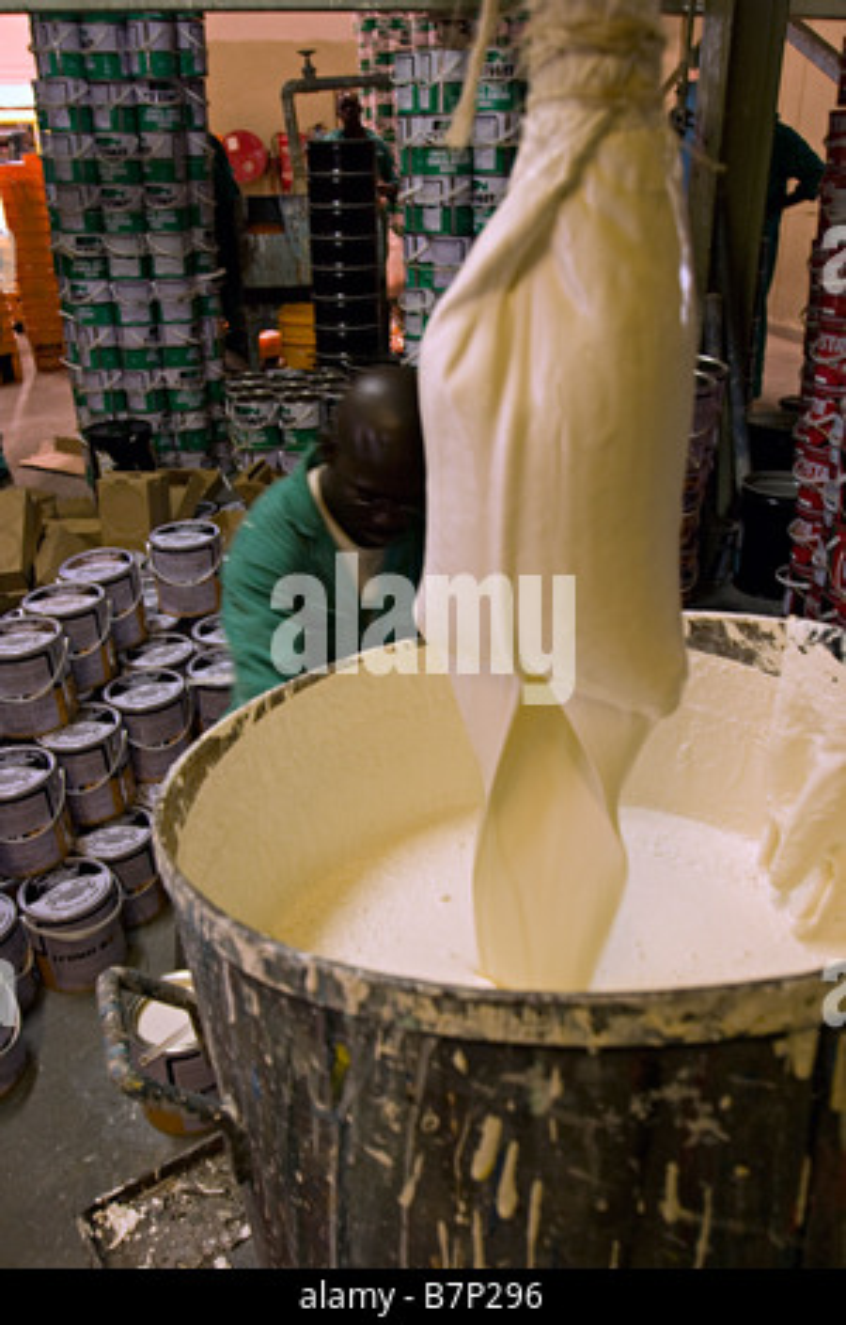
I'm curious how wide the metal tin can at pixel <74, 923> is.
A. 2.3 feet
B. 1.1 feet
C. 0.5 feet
C
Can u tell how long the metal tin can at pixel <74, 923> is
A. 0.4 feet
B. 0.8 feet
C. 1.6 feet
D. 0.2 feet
B
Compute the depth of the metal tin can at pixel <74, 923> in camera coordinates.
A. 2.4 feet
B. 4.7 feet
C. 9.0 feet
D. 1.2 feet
C
